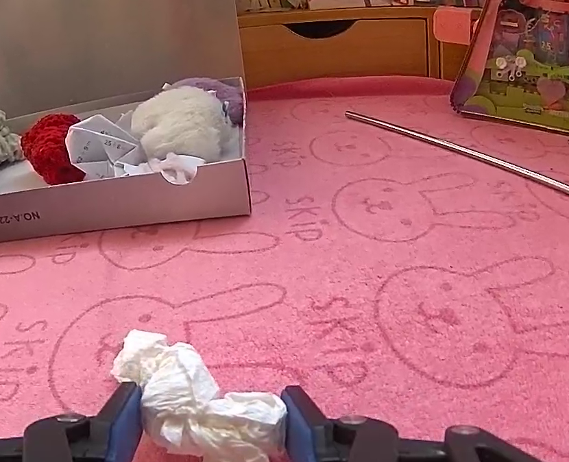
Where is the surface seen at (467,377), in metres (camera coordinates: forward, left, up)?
(0.178, -0.070, -0.053)

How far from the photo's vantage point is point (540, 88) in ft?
1.312

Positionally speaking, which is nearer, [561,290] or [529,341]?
[529,341]

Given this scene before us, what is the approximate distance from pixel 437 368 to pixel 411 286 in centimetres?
5.4

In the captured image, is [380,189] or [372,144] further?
[372,144]

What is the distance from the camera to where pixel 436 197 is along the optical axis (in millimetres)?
306

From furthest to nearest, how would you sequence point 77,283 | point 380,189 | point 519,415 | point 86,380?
1. point 380,189
2. point 77,283
3. point 86,380
4. point 519,415

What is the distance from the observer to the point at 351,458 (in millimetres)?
81

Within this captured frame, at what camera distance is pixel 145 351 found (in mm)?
144

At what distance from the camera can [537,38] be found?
387mm

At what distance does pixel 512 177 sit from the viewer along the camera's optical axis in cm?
32.6

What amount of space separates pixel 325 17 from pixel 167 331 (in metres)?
0.410

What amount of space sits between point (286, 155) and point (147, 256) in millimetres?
152

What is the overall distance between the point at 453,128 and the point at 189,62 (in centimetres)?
25.8

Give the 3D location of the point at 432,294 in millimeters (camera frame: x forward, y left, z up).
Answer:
(224, -68, -27)

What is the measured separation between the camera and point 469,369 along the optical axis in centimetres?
18.1

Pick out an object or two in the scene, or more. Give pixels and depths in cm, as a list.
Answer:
- metal rod (476, 155): 35.4 cm
- crumpled white tissue (195, 393): 12.8 cm
- pink triangular toy house (558, 43): 37.9 cm

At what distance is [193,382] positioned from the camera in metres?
0.131
